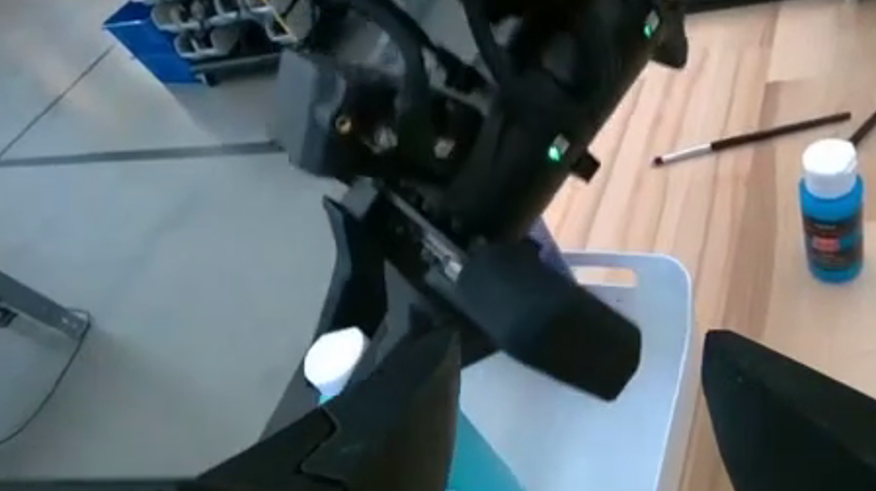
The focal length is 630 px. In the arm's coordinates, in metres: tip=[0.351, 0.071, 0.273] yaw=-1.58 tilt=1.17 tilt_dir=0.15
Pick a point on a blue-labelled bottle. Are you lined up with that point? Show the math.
Blue-labelled bottle: pixel (832, 188)
Where the gripper would land, going straight down: below the picture
Gap right in the picture ≈ 0.099 m
Gap up in the picture ≈ 0.205 m
Picture right, in the arm's axes = (cos(yaw), sin(yaw)) = (cos(-1.58), sin(-1.58)) = (-0.009, -1.000)
Picture up, in the arm's axes = (-sin(yaw), cos(yaw)) = (1.000, -0.009)
Move = gap right × picture right + gap up × picture up = 0.099 × (-0.009, -1.000) + 0.205 × (1.000, -0.009) = (0.204, -0.101) m
New position = tip + move = (0.351, 0.071) + (0.204, -0.101) = (0.555, -0.030) m
Distance to move = √(0.204² + (-0.101)²) = 0.228 m
Lined up (within 0.02 m)? 0.228 ≥ 0.02, so no
